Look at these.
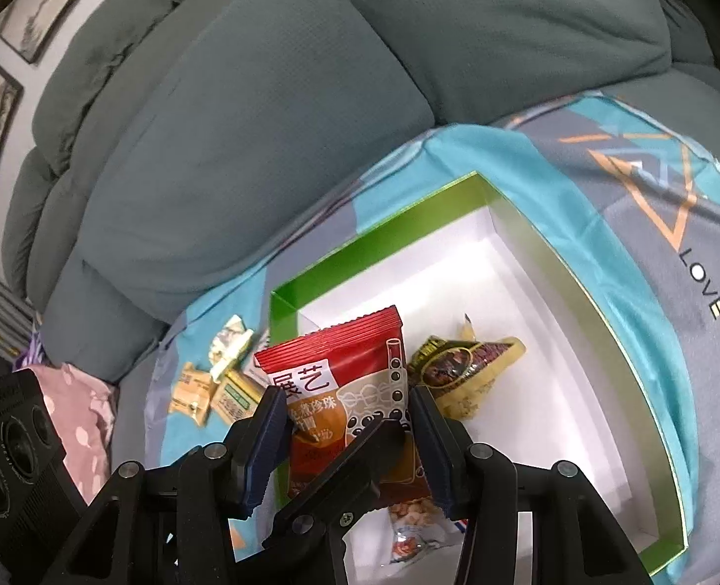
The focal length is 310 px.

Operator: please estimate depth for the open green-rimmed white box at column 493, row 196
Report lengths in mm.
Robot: 196 millimeters
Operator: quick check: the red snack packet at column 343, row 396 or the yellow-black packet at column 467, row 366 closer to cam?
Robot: the red snack packet
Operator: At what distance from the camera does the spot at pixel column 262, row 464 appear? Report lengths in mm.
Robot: 76 millimeters
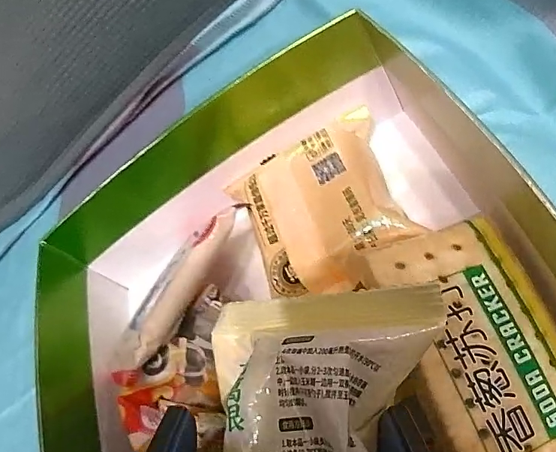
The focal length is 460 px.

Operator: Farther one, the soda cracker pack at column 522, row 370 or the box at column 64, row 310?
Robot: the box
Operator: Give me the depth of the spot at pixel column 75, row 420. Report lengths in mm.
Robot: 176 millimeters
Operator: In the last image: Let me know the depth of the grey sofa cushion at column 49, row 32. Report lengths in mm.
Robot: 333 millimeters
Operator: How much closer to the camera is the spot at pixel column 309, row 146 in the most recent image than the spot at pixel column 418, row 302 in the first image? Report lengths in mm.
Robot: 44 millimeters
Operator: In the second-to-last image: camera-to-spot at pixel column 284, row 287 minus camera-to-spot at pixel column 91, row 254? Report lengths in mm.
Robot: -188 millimeters
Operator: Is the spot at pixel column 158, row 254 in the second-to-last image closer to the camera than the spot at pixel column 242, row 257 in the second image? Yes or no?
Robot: no
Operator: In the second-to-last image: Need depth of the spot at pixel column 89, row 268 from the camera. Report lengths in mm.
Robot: 470 millimeters
